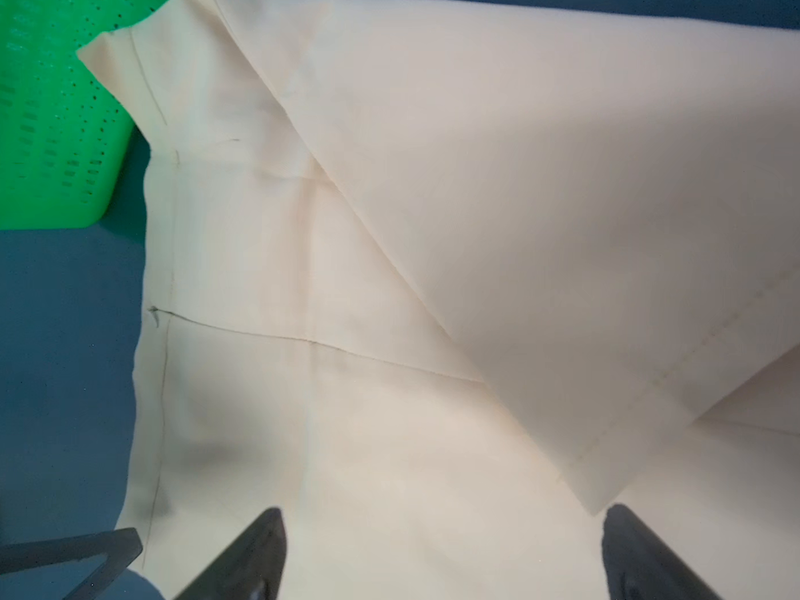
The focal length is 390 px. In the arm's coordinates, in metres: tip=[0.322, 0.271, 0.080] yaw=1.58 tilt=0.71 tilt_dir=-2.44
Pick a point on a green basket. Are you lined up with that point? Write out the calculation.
Green basket: at (1, 128)
Where the gripper would land if it went straight down: (512, 458)
Offset right in the image ≈ -0.267 m
Offset up in the image ≈ 0.152 m
Image right, in the arm's axes = (cos(yaw), sin(yaw)) = (cos(1.58), sin(1.58)) = (-0.009, 1.000)
Image up, in the arm's axes = (-sin(yaw), cos(yaw)) = (-1.000, -0.009)
Move = offset right × image right + offset up × image up = -0.267 × (-0.009, 1.000) + 0.152 × (-1.000, -0.009) = (-0.150, -0.268) m
Target = tip + move = (0.322, 0.271) + (-0.150, -0.268) = (0.172, 0.003) m
Distance to move = √((-0.150)² + (-0.268)²) = 0.307 m
Lined up (within 0.02 m)? 0.307 ≥ 0.02, so no
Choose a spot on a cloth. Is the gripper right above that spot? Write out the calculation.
Cloth: at (501, 226)
Where the gripper would land if it went straight down: (512, 458)
Offset right in the image ≈ -0.002 m
Offset up in the image ≈ 0.084 m
Image right, in the arm's axes = (cos(yaw), sin(yaw)) = (cos(1.58), sin(1.58)) = (-0.009, 1.000)
Image up, in the arm's axes = (-sin(yaw), cos(yaw)) = (-1.000, -0.009)
Move = offset right × image right + offset up × image up = -0.002 × (-0.009, 1.000) + 0.084 × (-1.000, -0.009) = (-0.084, -0.003) m
Target = tip + move = (0.322, 0.271) + (-0.084, -0.003) = (0.238, 0.268) m
Distance to move = √((-0.084)² + (-0.003)²) = 0.084 m
Lined up (within 0.02 m)? 0.084 ≥ 0.02, so no
